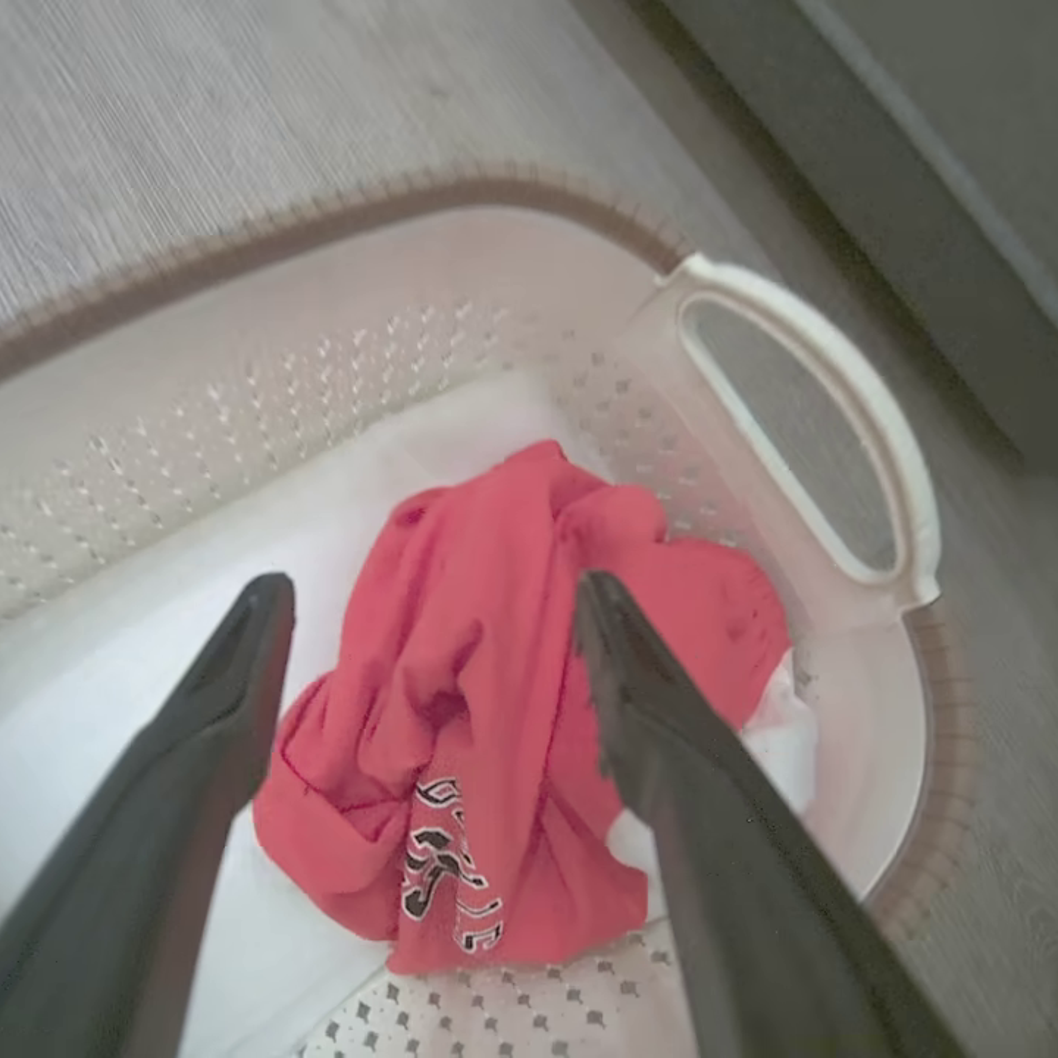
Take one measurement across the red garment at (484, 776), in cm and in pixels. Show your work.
Physical size ~ 17.8 cm
Edge pixels: (389, 959), (636, 488)
Apparent size = sqrt((636 - 389)**2 + (959 - 488)**2) = 532 px
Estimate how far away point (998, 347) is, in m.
0.318
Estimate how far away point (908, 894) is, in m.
0.168
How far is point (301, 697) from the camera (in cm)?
22.4
